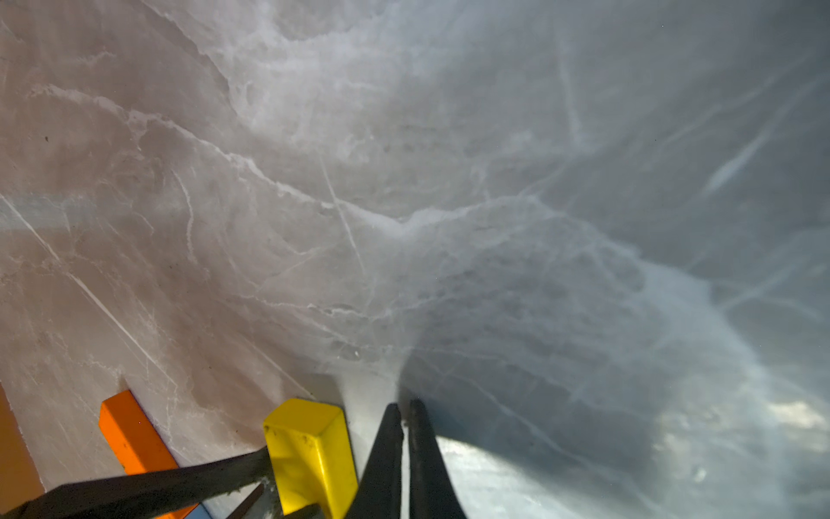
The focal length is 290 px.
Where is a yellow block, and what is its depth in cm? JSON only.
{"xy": [307, 435], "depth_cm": 10.1}
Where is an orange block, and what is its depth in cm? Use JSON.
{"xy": [131, 435], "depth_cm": 18.6}
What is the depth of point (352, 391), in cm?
10.8
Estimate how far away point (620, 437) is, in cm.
7.1
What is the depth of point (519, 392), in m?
0.08
